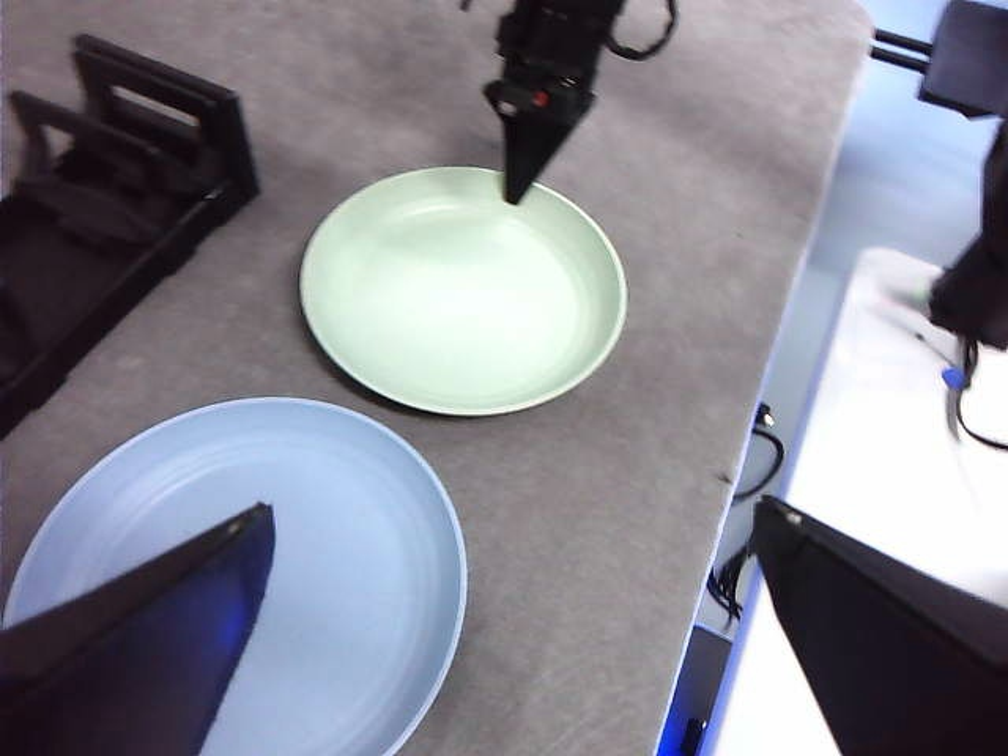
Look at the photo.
Tell me how wide the green plate @ (463, 303) is.

Approximately 20.5 centimeters.

How far is the green plate @ (463, 303) from where the picture was taken?

Approximately 46.5 centimeters.

